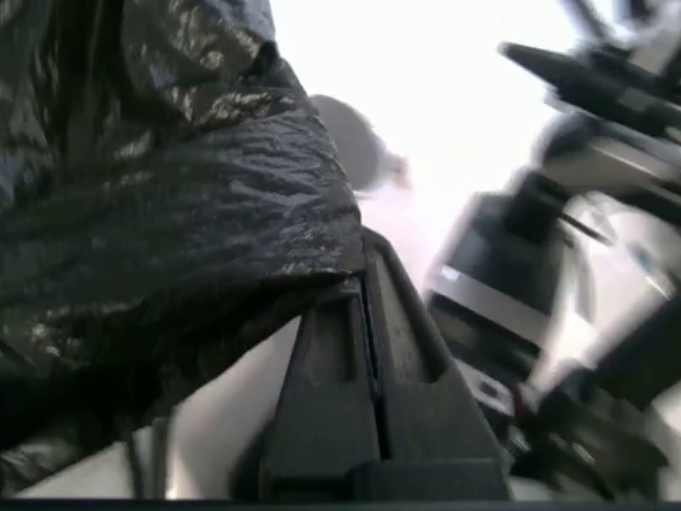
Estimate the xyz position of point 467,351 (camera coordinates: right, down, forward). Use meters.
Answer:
(0.138, 0.105, 0.517)

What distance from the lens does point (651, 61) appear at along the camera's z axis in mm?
501

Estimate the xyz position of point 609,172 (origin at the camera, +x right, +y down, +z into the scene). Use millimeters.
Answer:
(304, -94, 541)

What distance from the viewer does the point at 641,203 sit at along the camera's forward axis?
0.532 meters

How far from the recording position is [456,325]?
531 mm

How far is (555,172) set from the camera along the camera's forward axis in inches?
22.66

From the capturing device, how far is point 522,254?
609 mm

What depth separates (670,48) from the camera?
48.9 centimetres

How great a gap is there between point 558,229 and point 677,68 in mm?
204

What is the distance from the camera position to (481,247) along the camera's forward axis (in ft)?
2.023

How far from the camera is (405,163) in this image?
135.0 centimetres

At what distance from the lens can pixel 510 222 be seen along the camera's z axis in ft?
2.068

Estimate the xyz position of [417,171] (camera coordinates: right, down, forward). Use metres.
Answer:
(0.224, -0.248, 1.379)
